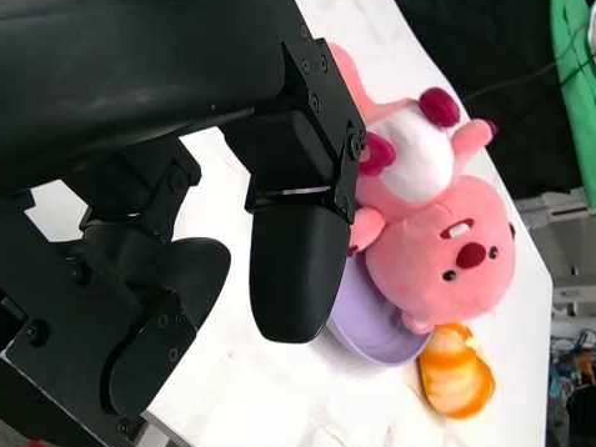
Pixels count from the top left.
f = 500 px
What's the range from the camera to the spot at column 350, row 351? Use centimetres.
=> From where the picture was taken, the spot at column 350, row 351 is about 38.8cm away.
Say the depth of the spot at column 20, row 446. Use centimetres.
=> The spot at column 20, row 446 lies at roughly 84.0cm from the camera.
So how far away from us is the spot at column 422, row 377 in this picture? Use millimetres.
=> The spot at column 422, row 377 is at a depth of 453mm.
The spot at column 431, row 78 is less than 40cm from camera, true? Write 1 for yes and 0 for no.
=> 0
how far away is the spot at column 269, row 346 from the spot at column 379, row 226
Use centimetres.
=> distance from the spot at column 379, row 226 to the spot at column 269, row 346 is roughly 12.4cm
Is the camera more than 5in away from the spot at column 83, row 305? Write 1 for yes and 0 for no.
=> 0
